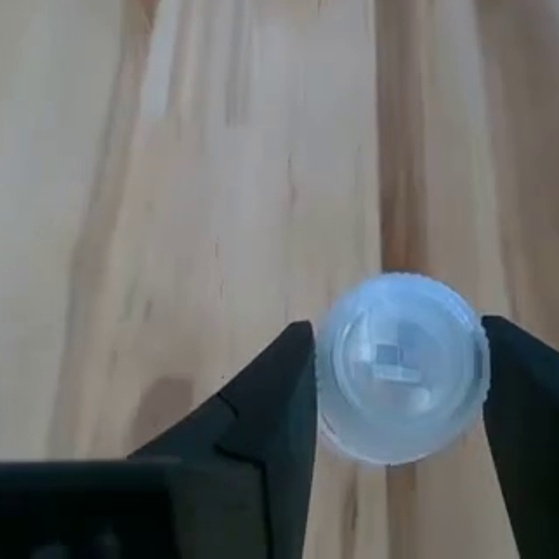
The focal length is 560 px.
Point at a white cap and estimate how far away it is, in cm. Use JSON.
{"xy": [401, 348], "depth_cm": 9.7}
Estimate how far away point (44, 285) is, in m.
0.17
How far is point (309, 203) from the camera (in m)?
0.20
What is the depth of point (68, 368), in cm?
16.4
